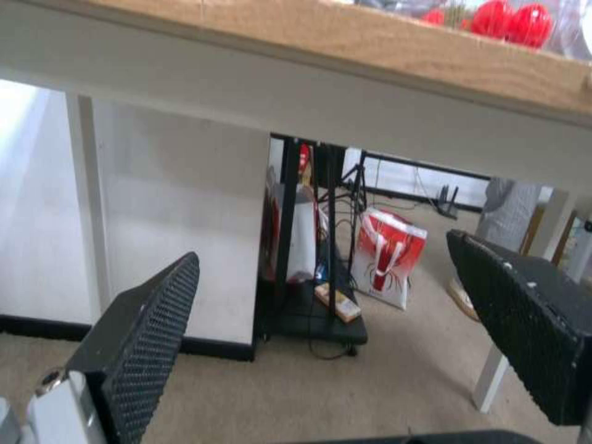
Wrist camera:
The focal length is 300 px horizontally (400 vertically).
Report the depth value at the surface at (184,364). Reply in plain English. It's roughly 95.6 cm from the lens.
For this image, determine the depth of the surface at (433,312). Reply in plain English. Roughly 147.2 cm.
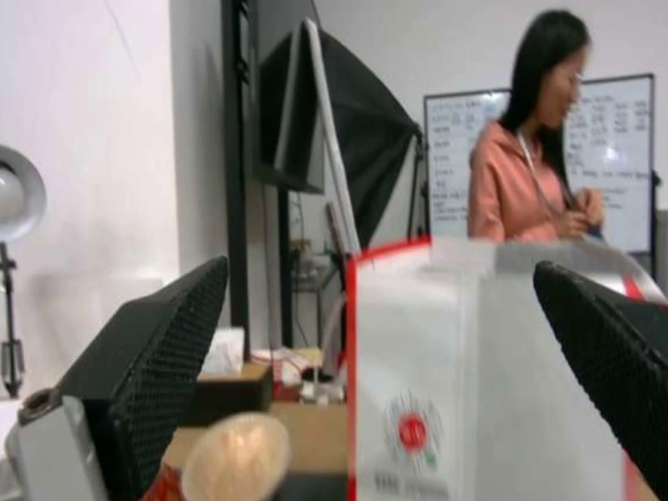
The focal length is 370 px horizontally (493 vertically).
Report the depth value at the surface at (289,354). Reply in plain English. It's roughly 141.2 cm from the lens.
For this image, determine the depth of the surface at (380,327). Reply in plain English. Roughly 27.0 cm.
